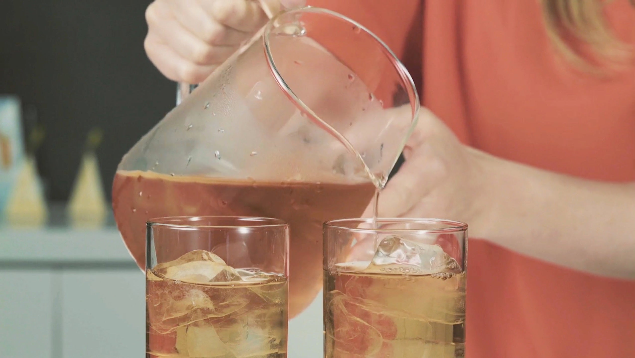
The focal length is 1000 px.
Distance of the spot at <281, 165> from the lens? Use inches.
26 inches.
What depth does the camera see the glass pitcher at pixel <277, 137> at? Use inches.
26 inches.
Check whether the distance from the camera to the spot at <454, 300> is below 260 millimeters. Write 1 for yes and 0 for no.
0
